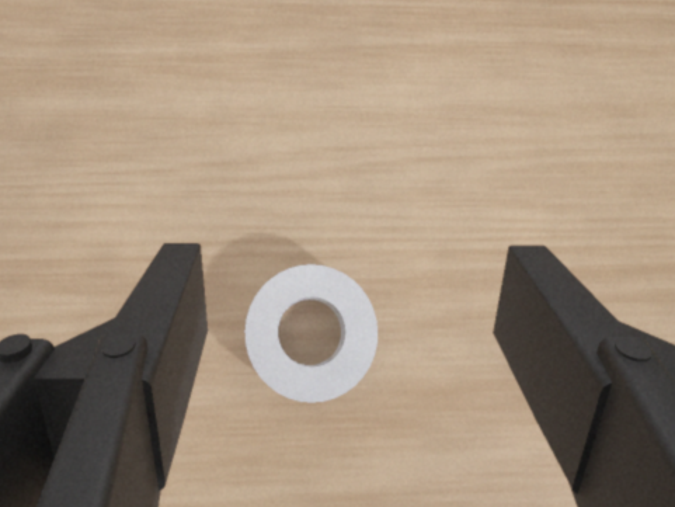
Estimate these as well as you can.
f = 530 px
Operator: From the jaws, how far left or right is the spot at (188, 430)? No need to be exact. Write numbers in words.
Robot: Left by sixty-six millimetres
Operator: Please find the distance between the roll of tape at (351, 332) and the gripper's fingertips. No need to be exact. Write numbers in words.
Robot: One hundred forty-five millimetres
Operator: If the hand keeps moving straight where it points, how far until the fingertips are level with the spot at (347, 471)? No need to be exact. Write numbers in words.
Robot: Eighty-two millimetres
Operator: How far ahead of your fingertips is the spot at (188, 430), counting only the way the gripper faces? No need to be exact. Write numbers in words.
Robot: Ninety millimetres
